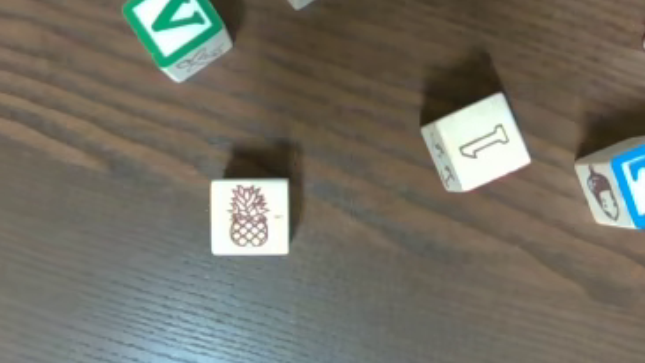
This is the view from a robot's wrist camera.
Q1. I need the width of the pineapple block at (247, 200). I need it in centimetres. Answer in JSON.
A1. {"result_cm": 2.9}

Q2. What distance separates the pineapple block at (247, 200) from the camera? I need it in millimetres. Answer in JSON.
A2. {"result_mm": 222}

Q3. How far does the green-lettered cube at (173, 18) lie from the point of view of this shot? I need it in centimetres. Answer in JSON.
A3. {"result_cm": 22.0}

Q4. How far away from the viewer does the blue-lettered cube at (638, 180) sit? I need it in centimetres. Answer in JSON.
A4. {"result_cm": 22.2}

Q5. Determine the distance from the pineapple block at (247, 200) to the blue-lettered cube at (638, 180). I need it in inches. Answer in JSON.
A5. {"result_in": 6.0}

